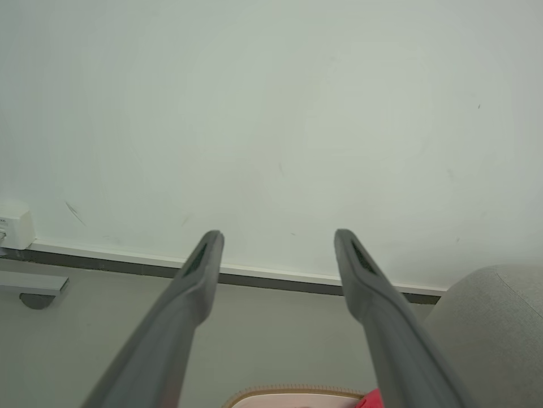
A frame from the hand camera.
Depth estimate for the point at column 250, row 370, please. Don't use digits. fifty-nine centimetres
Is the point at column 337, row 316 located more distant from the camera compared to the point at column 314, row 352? yep
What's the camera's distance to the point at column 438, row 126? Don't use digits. sixty-three centimetres
